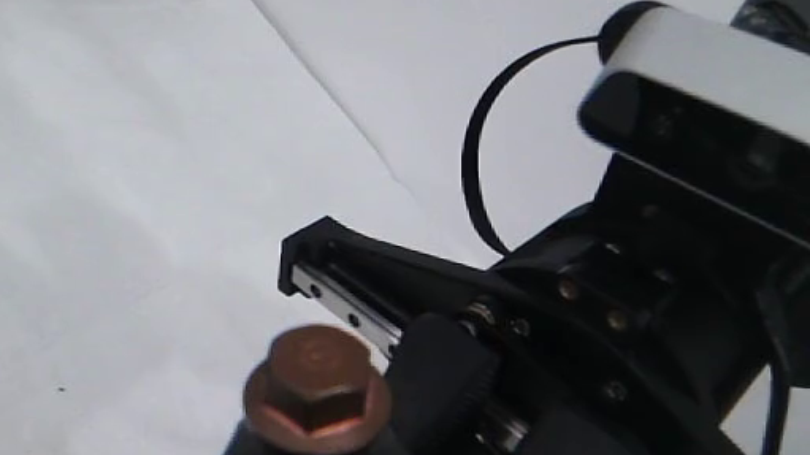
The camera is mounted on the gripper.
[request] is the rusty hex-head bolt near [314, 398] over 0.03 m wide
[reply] no
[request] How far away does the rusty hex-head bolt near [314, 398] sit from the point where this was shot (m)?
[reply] 0.100 m
